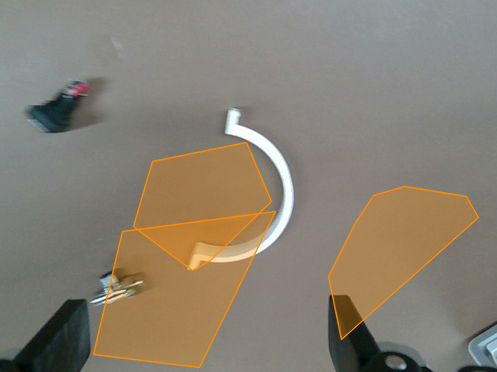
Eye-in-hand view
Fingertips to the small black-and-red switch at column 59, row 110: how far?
About 0.329 metres.
